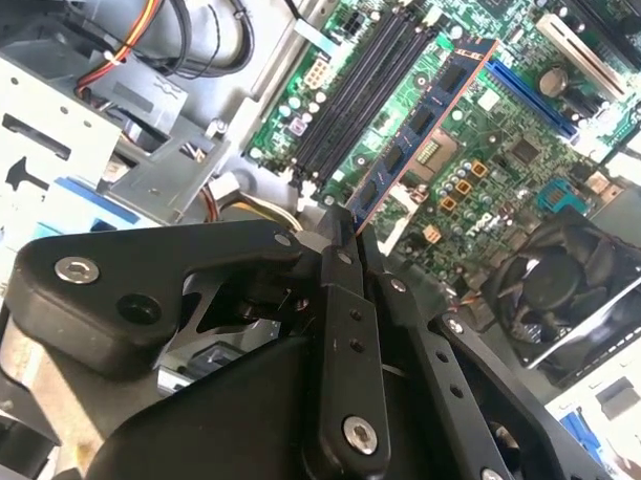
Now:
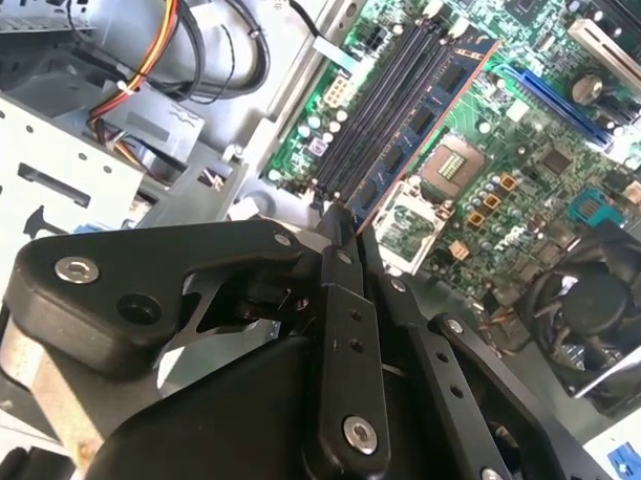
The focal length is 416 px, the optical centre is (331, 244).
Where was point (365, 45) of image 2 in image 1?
[345, 30]
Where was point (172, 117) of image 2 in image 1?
[156, 89]
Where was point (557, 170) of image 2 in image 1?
[526, 159]
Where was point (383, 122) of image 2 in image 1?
[360, 105]
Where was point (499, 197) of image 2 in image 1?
[471, 183]
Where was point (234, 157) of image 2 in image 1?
[217, 134]
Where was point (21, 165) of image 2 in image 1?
[6, 115]
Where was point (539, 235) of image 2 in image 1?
[508, 222]
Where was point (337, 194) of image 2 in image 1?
[315, 174]
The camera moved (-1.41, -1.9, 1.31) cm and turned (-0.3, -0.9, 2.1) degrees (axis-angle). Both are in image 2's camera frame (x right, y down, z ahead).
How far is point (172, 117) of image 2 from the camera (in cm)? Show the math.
Match in image 1: (156, 89)
Lens distortion: small
Without the rotation = (156, 89) rotated by (0.3, 0.9, -2.1) degrees = (158, 94)
Parallax in y = 94 − 117 = -23 px
Pixels from centre = 94 − 244 = -150 px
Depth = (focal length × move down − pixels from centre × move ahead) ÷ parallax = (416 × (-1.9) − (-150) × 1.31) ÷ (-23) = (-790.4 − (-196.5)) ÷ (-23) = -593.9 ÷ (-23) = 25.8 cm
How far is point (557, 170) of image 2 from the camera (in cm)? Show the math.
Match in image 1: (526, 159)
Lens distortion: small
Without the rotation = (526, 159) rotated by (0.3, 0.9, -2.1) degrees = (531, 149)
Parallax in x = 531 − 557 = -26 px
Pixels from centre = 531 − 331 = 200 px
Depth = (focal length × move right − pixels from centre × move ahead) ÷ parallax = (416 × (-1.41) − 200 × 1.31) ÷ (-26) = (-586.56 − 262) ÷ (-26) = -848.56 ÷ (-26) = 32.6 cm
